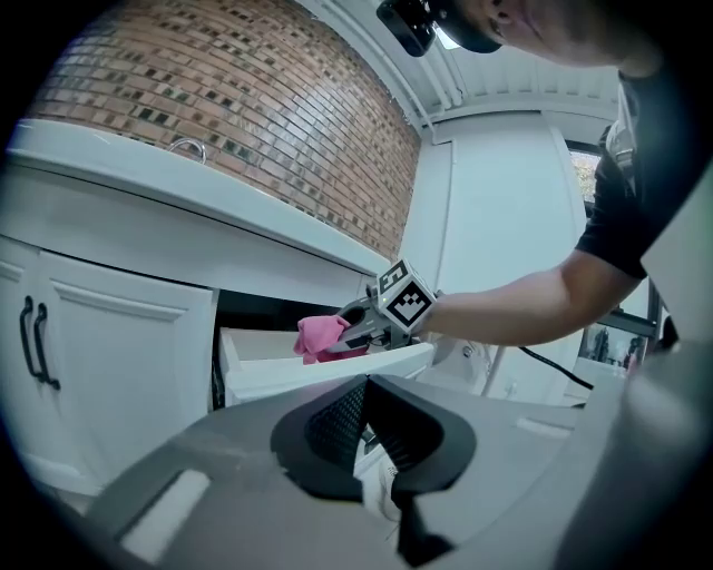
Between the pink cloth and the surface at (324, 281), which is nearer the lens?
the pink cloth
